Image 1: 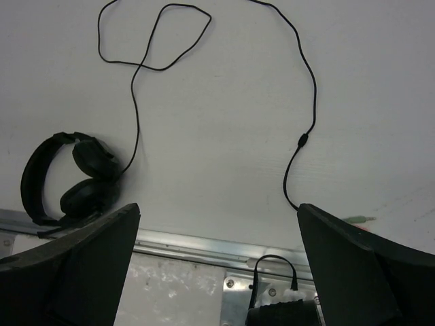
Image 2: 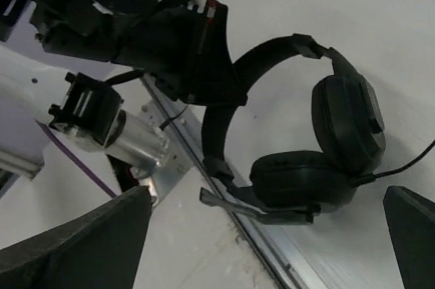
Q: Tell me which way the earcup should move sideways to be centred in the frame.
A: left
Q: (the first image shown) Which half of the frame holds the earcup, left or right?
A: left
